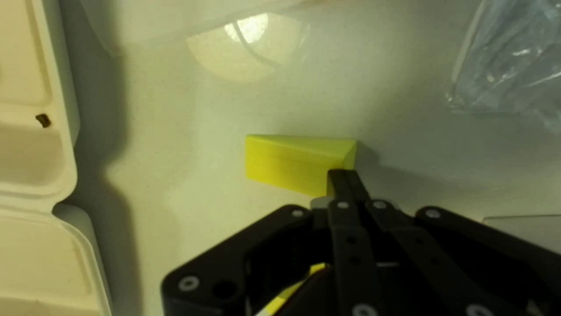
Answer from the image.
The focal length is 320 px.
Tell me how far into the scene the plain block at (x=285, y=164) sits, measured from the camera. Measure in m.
0.182
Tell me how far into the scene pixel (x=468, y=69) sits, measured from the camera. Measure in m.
0.160
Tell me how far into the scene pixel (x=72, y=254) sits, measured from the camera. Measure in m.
0.233
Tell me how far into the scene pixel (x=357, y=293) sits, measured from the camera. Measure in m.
0.074
